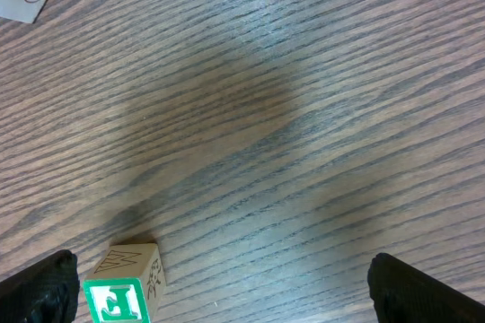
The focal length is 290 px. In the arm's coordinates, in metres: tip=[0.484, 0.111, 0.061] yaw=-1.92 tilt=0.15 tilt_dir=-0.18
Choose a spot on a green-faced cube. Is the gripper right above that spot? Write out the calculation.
Green-faced cube: pixel (123, 283)
Where the gripper would land: (233, 191)
Offset right in the picture: about -0.052 m
Offset up in the picture: about -0.037 m
Picture right, in the arm's axes = (cos(yaw), sin(yaw)) = (cos(-1.92), sin(-1.92)) = (-0.342, -0.940)
Picture up, in the arm's axes = (-sin(yaw), cos(yaw)) = (0.940, -0.342)
Move = offset right * picture right + offset up * picture up = -0.052 * (-0.342, -0.940) + (-0.037) * (0.940, -0.342) = (-0.017, 0.062) m
Target = tip + move = (0.484, 0.111) + (-0.017, 0.062) = (0.467, 0.173) m
Distance to move = sqrt((-0.017)^2 + 0.062^2) = 0.064 m
Lined up (within 0.02 m)? 0.064 >= 0.02, so no
